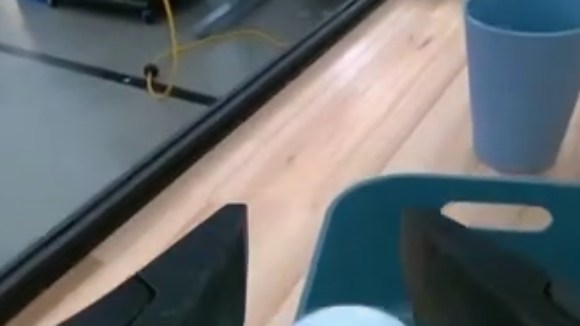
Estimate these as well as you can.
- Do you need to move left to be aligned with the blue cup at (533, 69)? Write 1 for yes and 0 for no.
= 0
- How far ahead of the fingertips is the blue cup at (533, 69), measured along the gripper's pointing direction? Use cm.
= 22.2
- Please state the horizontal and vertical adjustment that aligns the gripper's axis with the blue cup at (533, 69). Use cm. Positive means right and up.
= (13.6, -2.0)
